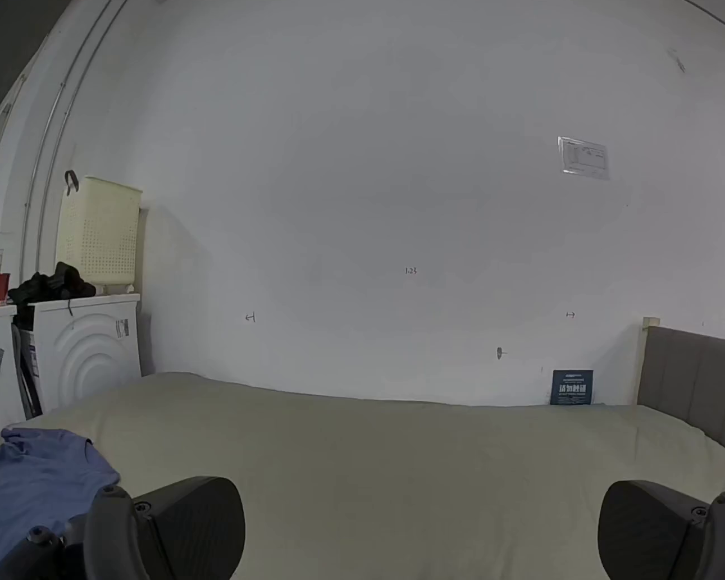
The estimated depth of the surface at (171, 341) from the camera is 4.5 ft.
The distance between the lens and the surface at (258, 291) is 4.2 ft.
The camera sees the surface at (183, 209) at a depth of 4.5 ft.
In the depth comparison of the surface at (340, 524) and the surface at (653, 161), the closer one is the surface at (340, 524).
The distance separating the surface at (338, 160) and the surface at (254, 159) is roughly 1.3 ft.
Straight-line distance, the surface at (171, 341) to the surface at (653, 161): 7.7 ft.
From the lens, the surface at (338, 160) is about 3.9 ft away.
By my estimate, the surface at (254, 159) is 4.2 ft from the camera.
